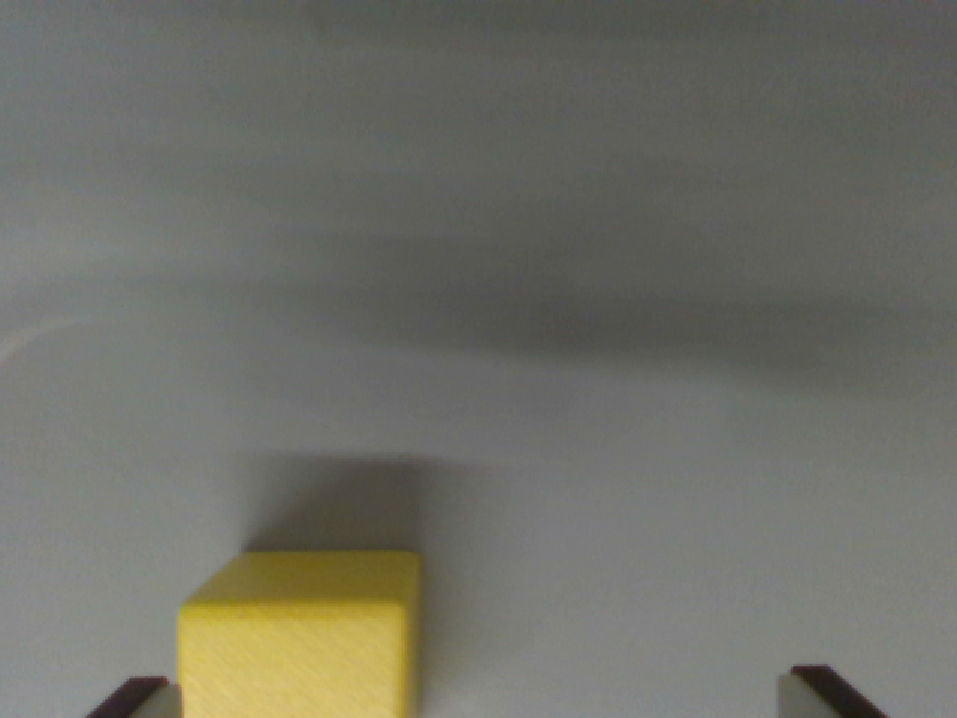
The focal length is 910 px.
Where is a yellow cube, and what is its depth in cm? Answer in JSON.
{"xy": [290, 634], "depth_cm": 17.6}
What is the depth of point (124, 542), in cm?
22.3
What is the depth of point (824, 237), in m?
0.220
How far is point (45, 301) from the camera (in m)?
0.221
